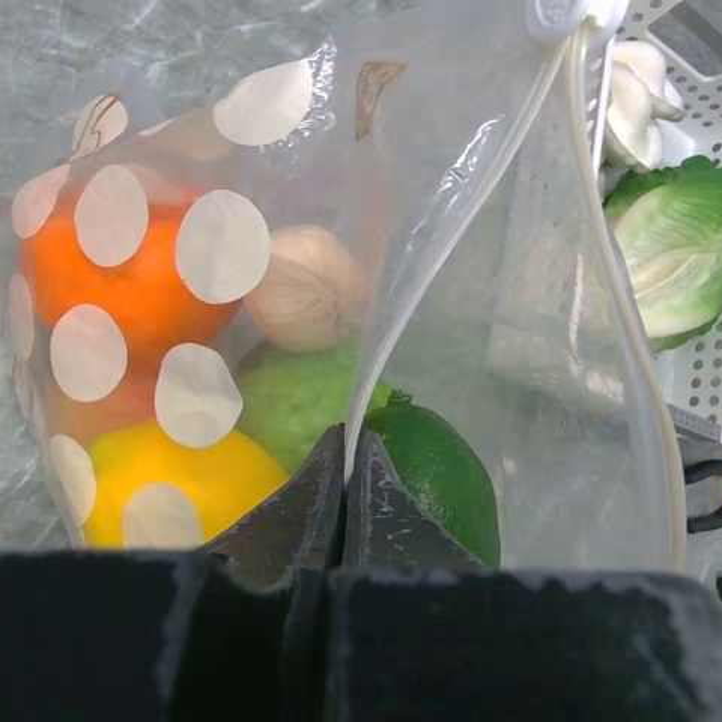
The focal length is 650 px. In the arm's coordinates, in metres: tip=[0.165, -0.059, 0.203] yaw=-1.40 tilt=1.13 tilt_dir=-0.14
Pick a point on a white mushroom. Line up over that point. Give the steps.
White mushroom: at (635, 139)
Where the gripper would land: (152, 449)
Error right in the picture ≈ 0.280 m
Error up in the picture ≈ 0.207 m
Picture right, in the arm's axes = (cos(yaw), sin(yaw)) = (cos(-1.40), sin(-1.40)) = (0.170, -0.985)
Picture up, in the arm's axes = (-sin(yaw), cos(yaw)) = (0.985, 0.170)
Move = error right × picture right + error up × picture up = 0.280 × (0.170, -0.985) + 0.207 × (0.985, 0.170) = (0.251, -0.241) m
Target = tip + move = (0.165, -0.059) + (0.251, -0.241) = (0.416, -0.300) m
Distance to move = √(0.251² + (-0.241)²) = 0.348 m
Lined up before moving (within 0.02 m)? 0.348 ≥ 0.02, so no
